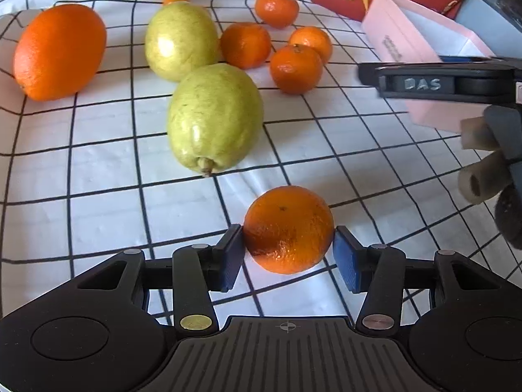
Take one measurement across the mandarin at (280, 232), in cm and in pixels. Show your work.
Real span ≈ 4.1 cm
Opposite edges: (246, 246), (331, 213)
Span in the image = √((331 - 246)² + (246 - 213)²) = 91 px
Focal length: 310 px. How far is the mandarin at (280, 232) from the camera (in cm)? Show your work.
Distance = focal length × real span / span in the image = 310 × 4.1 / 91 = 14.0 cm
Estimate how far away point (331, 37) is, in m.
0.365
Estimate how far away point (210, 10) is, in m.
0.327
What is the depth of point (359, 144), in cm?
25.4
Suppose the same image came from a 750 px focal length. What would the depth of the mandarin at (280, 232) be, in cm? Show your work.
Distance = focal length × real span / span in the image = 750 × 4.1 / 91 = 33.8 cm
